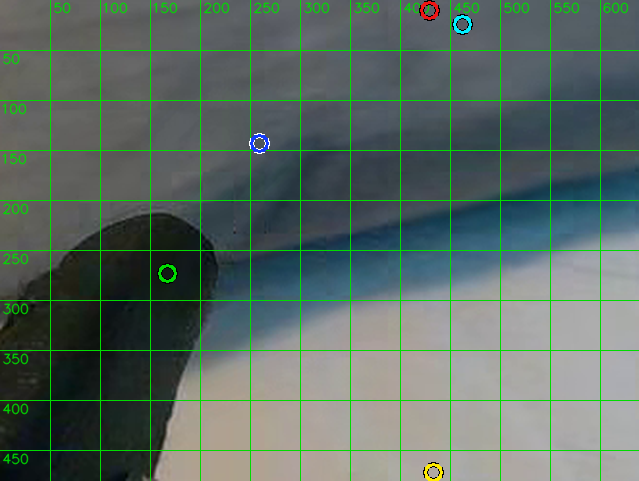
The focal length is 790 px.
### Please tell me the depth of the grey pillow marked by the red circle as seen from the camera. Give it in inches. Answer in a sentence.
The grey pillow marked by the red circle lies at roughly 10.5 in from the camera.

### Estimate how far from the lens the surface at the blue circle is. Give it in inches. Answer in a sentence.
The surface at the blue circle sits 10.8 in from the camera.

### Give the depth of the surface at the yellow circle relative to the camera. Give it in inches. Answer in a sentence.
The estimated depth of the surface at the yellow circle from the camera is 12.2 in.

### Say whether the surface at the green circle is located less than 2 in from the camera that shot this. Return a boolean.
false

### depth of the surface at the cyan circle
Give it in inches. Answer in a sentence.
The surface at the cyan circle lies at roughly 10.5 in from the camera.

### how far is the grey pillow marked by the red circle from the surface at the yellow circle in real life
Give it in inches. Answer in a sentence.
The surface at the yellow circle and the grey pillow marked by the red circle are 6.9 in apart.

